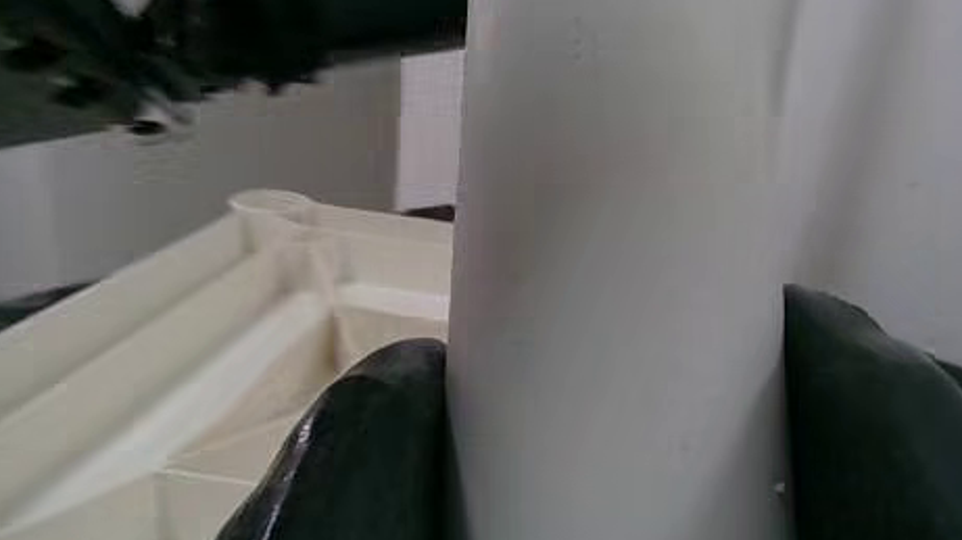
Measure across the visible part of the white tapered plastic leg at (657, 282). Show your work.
Actual size ≈ 3.1 cm
Edge pixels: (455, 284), (778, 282)
Size in pixels = √((778 − 455)² + (284 − 282)²) = 323 px
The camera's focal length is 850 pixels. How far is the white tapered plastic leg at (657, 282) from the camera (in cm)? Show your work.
Distance from the camera = focal length × actual size ÷ size in pixels = 850 × 3.1 ÷ 323 = 8.2 cm
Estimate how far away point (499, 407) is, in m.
0.075
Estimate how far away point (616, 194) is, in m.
0.077
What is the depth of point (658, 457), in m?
0.074
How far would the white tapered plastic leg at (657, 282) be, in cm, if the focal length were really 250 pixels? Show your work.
Distance from the camera = focal length × actual size ÷ size in pixels = 250 × 3.1 ÷ 323 = 2.4 cm
